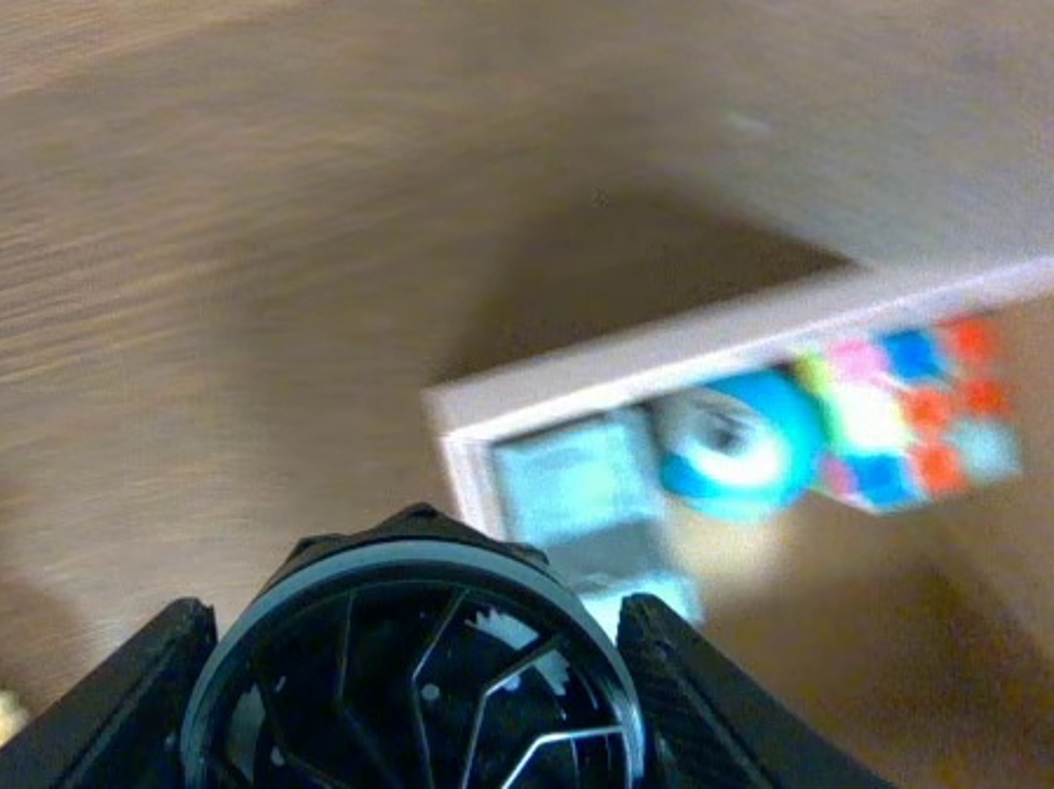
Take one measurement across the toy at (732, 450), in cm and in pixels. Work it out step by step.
Real size: about 5.3 cm
Opposite edges: (660, 465), (821, 432)
Size in the image = sqrt((821 - 660)^2 + (465 - 432)^2) = 164 px
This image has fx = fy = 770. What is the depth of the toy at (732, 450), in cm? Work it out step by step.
Distance = focal length * real size / size in the image = 770 * 5.3 / 164 = 24.9 cm
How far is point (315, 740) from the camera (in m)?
0.080
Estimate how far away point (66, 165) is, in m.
0.291
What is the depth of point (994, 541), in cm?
28.3
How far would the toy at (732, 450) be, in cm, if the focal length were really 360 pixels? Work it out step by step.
Distance = focal length * real size / size in the image = 360 * 5.3 / 164 = 11.6 cm
